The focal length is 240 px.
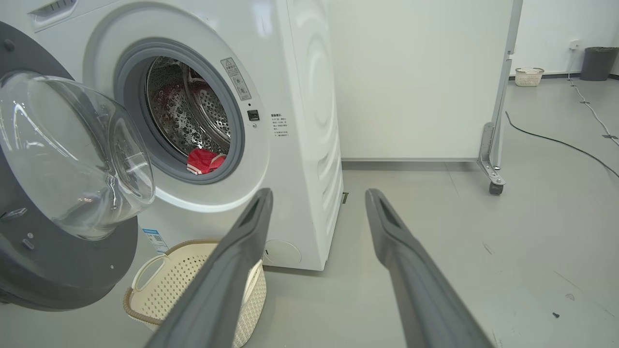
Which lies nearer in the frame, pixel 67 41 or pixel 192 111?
pixel 67 41

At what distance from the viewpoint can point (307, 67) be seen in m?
0.493

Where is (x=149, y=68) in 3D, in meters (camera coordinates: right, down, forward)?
(-0.358, -0.276, 0.530)

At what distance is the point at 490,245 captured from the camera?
69.3cm

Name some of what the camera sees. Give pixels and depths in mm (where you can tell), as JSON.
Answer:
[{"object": "cable", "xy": [556, 140]}, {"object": "clothes", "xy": [205, 160], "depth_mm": 634}, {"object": "dark bin", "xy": [597, 62]}]

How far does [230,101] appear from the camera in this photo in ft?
1.543

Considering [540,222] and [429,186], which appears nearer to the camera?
[540,222]

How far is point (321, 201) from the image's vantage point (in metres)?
0.617

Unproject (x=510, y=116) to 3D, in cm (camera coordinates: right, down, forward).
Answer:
(130.6, -49.0, 151.4)

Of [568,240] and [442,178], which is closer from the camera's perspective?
[568,240]

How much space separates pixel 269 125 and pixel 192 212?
35.5 cm

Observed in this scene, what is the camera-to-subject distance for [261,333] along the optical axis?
56.6 cm

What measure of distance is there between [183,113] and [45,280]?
54.9 cm

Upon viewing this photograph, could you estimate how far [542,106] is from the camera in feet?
5.288

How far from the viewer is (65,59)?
50.2 cm

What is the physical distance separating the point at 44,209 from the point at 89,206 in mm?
56

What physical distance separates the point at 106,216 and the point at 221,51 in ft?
1.113

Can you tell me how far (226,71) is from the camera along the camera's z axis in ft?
1.458
